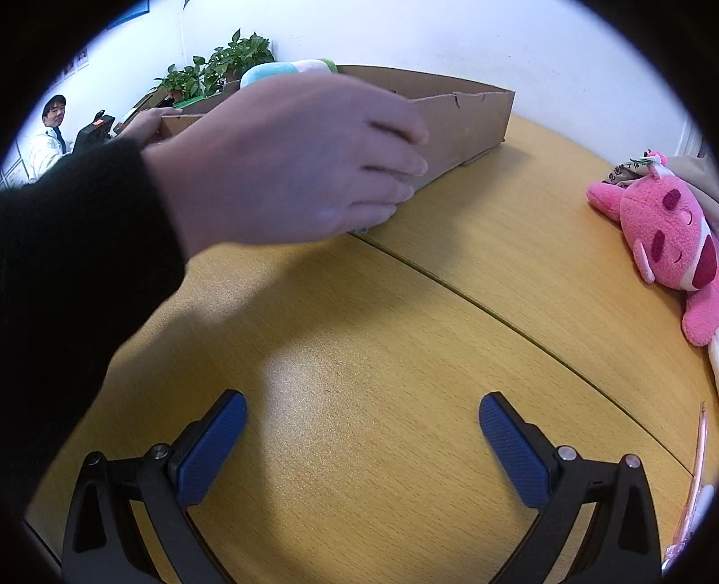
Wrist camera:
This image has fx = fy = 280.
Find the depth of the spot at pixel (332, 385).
123 mm
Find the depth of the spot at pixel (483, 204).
216 mm
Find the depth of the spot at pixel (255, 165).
88 mm
